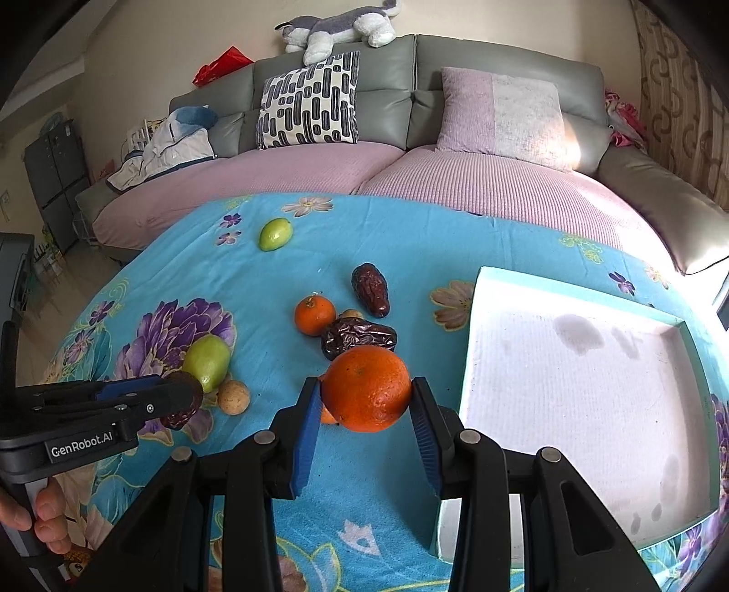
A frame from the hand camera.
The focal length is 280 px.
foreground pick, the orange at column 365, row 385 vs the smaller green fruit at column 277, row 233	orange
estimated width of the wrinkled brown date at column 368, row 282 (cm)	3
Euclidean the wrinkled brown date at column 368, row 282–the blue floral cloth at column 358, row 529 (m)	0.20
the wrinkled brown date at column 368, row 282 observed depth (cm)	25
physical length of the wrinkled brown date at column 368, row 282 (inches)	2
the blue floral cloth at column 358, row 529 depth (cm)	13
